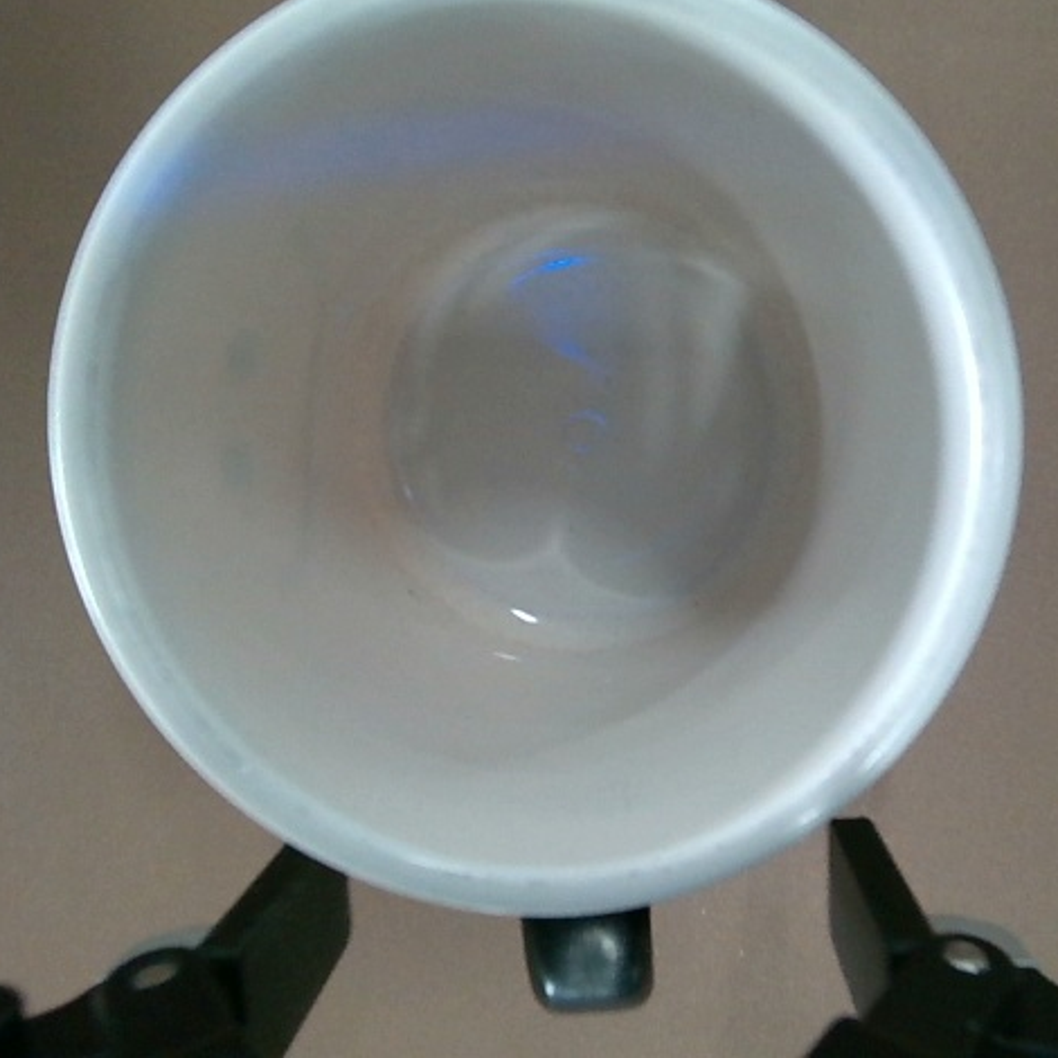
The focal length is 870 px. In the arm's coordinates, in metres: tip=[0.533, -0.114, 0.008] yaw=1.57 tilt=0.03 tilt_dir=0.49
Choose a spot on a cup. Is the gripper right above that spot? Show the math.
Cup: at (539, 395)
Where the gripper would land: (589, 838)
Gap right in the picture ≈ -0.009 m
Gap up in the picture ≈ 0.083 m
Picture right, in the arm's axes = (cos(yaw), sin(yaw)) = (cos(1.57), sin(1.57)) = (0.001, 1.000)
Picture up, in the arm's axes = (-sin(yaw), cos(yaw)) = (-1.000, 0.001)
Move = gap right · picture right + gap up · picture up = -0.009 · (0.001, 1.000) + 0.083 · (-1.000, 0.001) = (-0.083, -0.009) m
Goal = tip + move = (0.533, -0.114) + (-0.083, -0.009) = (0.450, -0.123) m
Length of the move = √((-0.083)² + (-0.009)²) = 0.083 m
Lined up (within 0.02 m)? 0.083 ≥ 0.02, so no
